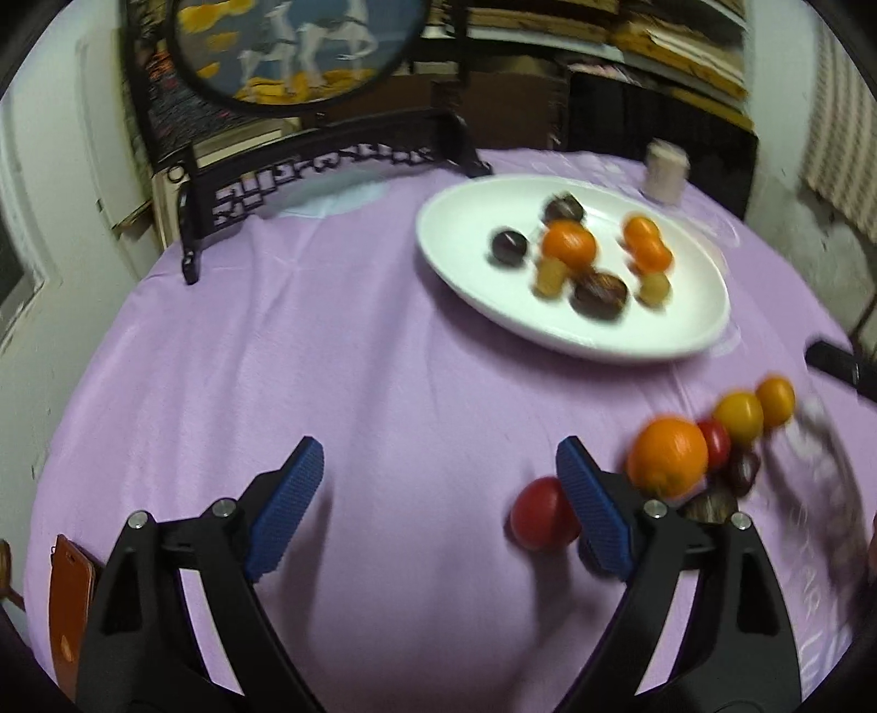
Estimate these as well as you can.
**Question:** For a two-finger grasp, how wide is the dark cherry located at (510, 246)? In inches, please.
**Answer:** 1.0

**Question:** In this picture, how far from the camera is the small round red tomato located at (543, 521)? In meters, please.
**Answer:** 0.106

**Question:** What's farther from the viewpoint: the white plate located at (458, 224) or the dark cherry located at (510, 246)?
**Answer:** white plate

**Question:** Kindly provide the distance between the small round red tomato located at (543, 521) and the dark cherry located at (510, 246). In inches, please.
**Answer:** 7.2

